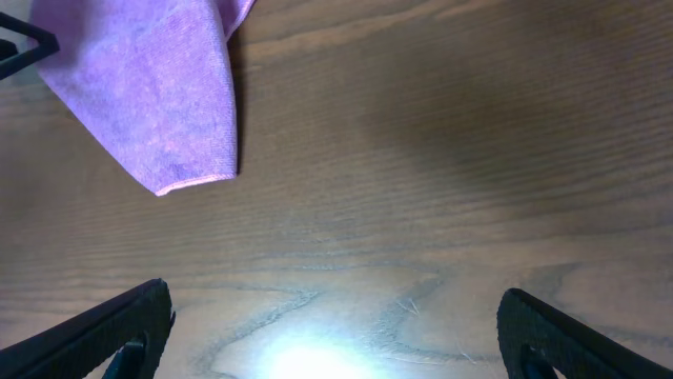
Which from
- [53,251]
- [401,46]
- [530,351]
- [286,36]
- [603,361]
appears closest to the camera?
[603,361]

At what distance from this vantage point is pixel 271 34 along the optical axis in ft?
0.927

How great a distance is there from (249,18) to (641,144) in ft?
0.972

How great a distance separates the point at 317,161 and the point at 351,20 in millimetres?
114

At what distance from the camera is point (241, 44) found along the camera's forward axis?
0.948ft

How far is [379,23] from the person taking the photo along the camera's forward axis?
25.8 cm

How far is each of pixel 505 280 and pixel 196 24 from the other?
0.942ft

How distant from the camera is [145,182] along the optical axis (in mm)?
280

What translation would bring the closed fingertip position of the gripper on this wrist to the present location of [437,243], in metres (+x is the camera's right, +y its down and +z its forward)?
(0.069, 0.002, 0.129)

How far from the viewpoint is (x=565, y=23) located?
0.223 metres

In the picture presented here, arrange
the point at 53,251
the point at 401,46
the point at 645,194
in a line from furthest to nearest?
1. the point at 53,251
2. the point at 401,46
3. the point at 645,194

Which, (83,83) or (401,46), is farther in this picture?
(83,83)

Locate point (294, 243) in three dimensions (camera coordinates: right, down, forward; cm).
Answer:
(-2.8, 4.1, 25.0)

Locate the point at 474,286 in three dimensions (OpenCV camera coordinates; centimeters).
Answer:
(8.9, 6.2, 21.4)

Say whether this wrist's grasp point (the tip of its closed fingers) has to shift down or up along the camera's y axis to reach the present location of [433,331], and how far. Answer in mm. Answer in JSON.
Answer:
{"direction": "down", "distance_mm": 56}

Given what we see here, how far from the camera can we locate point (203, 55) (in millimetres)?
266

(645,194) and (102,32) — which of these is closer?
(645,194)

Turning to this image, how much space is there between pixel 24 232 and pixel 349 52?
34.6 centimetres

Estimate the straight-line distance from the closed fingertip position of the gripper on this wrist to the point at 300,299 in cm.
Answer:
15.6

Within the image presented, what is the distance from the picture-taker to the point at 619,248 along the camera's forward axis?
19.7 cm

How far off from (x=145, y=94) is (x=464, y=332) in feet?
1.008

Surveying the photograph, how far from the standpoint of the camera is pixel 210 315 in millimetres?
259

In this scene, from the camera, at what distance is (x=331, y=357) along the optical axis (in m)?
0.230

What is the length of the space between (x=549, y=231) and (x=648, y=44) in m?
0.130

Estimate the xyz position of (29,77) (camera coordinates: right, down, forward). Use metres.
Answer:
(-0.317, -0.115, 0.354)

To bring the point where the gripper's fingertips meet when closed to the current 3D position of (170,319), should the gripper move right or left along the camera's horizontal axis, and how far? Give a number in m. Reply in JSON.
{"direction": "left", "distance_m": 0.047}
